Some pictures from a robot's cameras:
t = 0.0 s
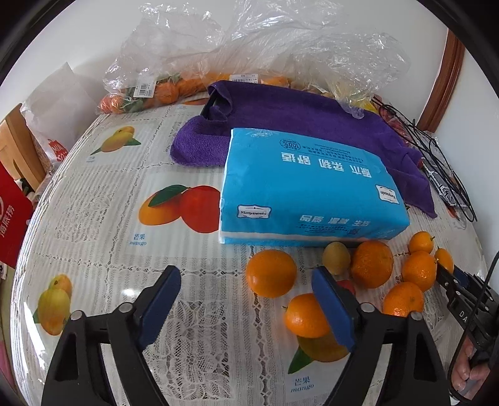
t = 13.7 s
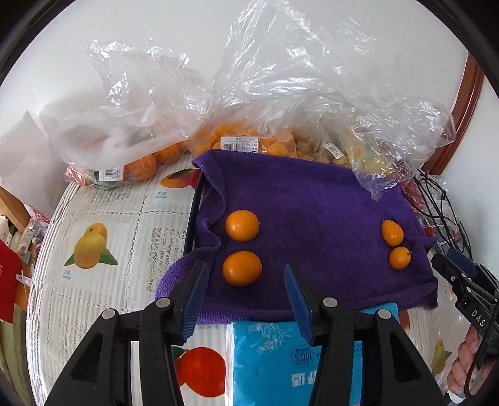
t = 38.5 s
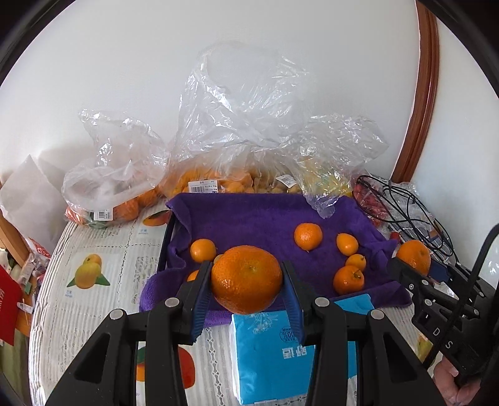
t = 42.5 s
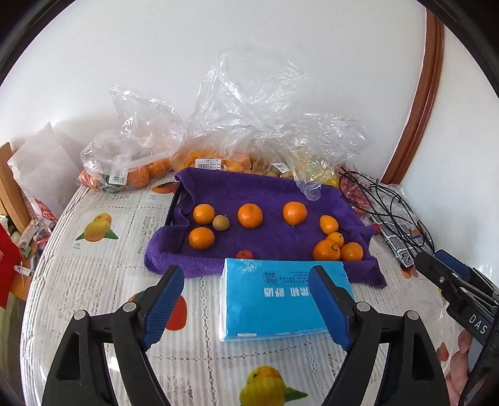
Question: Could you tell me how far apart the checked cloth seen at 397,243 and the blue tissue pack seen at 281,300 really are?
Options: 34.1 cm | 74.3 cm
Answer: 34.1 cm

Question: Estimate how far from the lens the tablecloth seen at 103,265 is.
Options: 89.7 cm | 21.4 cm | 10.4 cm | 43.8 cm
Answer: 21.4 cm

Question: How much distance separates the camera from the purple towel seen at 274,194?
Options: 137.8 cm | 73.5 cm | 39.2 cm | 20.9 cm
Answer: 39.2 cm

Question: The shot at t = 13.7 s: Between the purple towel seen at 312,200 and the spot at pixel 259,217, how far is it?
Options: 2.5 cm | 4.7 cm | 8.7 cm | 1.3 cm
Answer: 8.7 cm

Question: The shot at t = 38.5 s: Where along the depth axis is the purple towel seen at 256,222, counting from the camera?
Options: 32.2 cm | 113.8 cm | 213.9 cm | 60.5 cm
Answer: 32.2 cm

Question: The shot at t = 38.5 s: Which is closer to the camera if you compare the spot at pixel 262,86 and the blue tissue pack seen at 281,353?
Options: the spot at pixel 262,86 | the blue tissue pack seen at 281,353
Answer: the blue tissue pack seen at 281,353

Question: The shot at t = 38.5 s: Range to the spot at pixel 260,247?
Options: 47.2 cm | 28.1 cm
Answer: 28.1 cm

